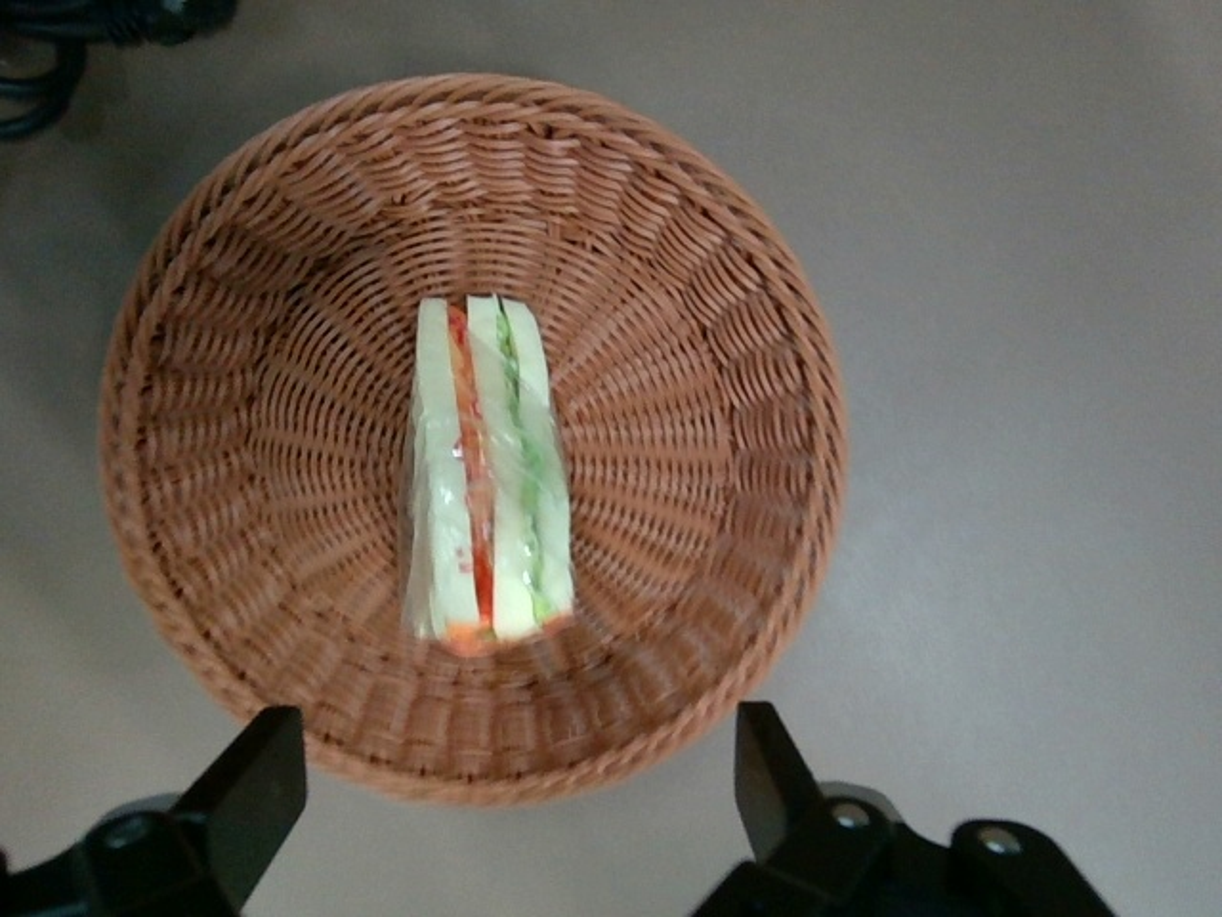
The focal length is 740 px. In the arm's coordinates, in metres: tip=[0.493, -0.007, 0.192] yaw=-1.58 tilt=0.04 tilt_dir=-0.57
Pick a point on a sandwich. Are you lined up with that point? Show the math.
Sandwich: at (485, 480)
Going straight down, the gripper lands at: (572, 597)
Error right in the image ~ -0.029 m
Error up in the image ~ 0.036 m
Image right, in the arm's axes = (cos(yaw), sin(yaw)) = (cos(-1.58), sin(-1.58)) = (-0.009, -1.000)
Image up, in the arm's axes = (-sin(yaw), cos(yaw)) = (1.000, -0.009)
Move = error right * image right + error up * image up = -0.029 * (-0.009, -1.000) + 0.036 * (1.000, -0.009) = (0.036, 0.029) m
Target = tip + move = (0.493, -0.007) + (0.036, 0.029) = (0.529, 0.022) m
Distance to move = sqrt(0.036**2 + 0.029**2) = 0.046 m
Lined up (within 0.02 m)? 0.046 >= 0.02, so no
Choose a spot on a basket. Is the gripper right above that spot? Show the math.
Basket: at (231, 287)
Going straight down, the gripper lands at: (572, 597)
Error right in the image ~ -0.137 m
Error up in the image ~ 0.108 m
Image right, in the arm's axes = (cos(yaw), sin(yaw)) = (cos(-1.58), sin(-1.58)) = (-0.009, -1.000)
Image up, in the arm's axes = (-sin(yaw), cos(yaw)) = (1.000, -0.009)
Move = error right * image right + error up * image up = -0.137 * (-0.009, -1.000) + 0.108 * (1.000, -0.009) = (0.109, 0.136) m
Target = tip + move = (0.493, -0.007) + (0.109, 0.136) = (0.602, 0.129) m
Distance to move = sqrt(0.109**2 + 0.136**2) = 0.174 m
Lined up (within 0.02 m)? 0.174 >= 0.02, so no
